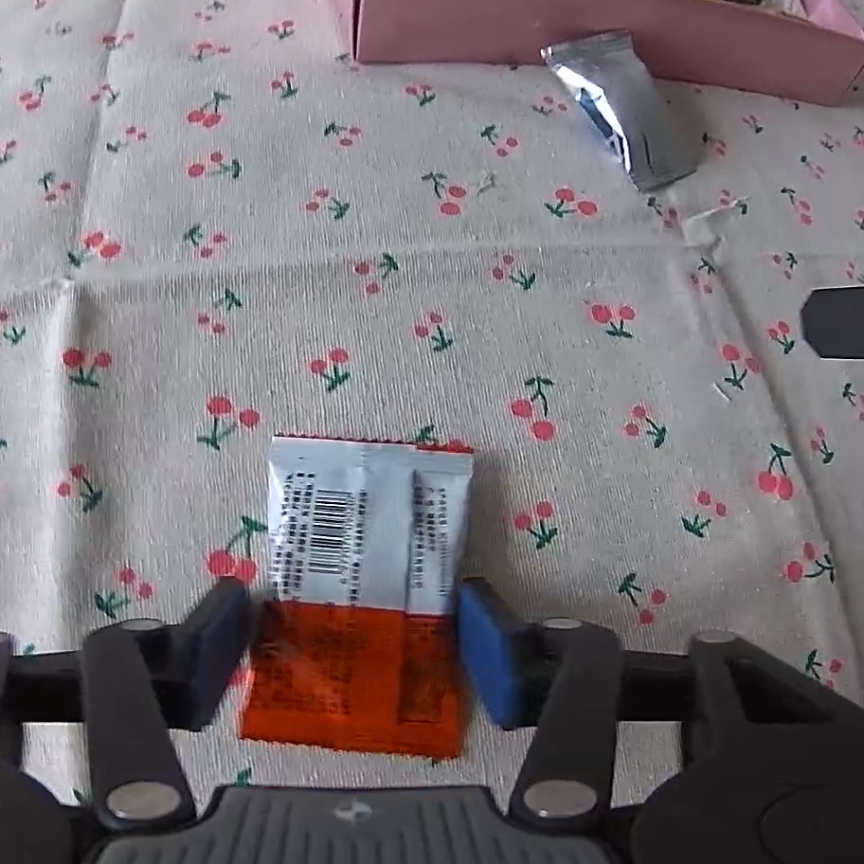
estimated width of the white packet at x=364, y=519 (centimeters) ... 4.3
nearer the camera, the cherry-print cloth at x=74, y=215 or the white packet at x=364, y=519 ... white packet
